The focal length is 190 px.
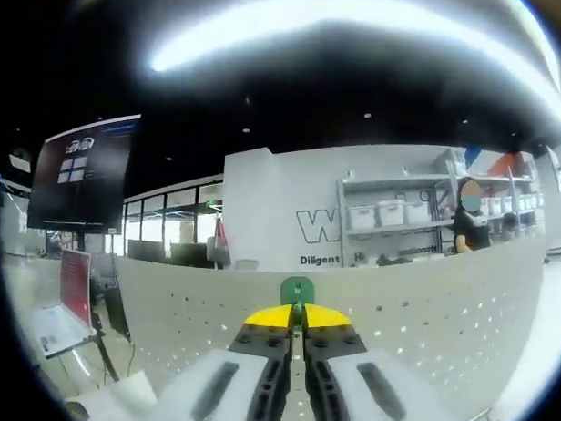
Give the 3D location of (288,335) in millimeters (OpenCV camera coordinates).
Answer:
(2, 53, 69)

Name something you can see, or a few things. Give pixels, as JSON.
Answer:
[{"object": "person", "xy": [470, 223]}]

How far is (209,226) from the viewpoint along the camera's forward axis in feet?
12.07

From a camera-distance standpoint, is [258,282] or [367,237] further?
[367,237]

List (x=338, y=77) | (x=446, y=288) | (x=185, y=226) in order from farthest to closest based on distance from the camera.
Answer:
1. (x=185, y=226)
2. (x=338, y=77)
3. (x=446, y=288)

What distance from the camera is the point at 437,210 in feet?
6.93

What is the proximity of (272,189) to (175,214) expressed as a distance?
270.5 cm

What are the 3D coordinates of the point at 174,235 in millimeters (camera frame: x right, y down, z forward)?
(-2454, 559, 3940)

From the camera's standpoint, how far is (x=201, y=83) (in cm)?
168.7

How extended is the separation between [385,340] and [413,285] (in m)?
0.06

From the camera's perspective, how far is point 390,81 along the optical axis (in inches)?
61.10

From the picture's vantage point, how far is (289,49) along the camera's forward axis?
1.37m

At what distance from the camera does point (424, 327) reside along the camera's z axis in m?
0.12

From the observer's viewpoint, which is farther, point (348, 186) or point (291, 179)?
point (291, 179)

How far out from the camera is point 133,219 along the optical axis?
4.48m

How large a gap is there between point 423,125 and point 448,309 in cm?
309.6

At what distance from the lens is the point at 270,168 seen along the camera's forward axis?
2842 mm

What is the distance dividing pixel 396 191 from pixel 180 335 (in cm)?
283.2
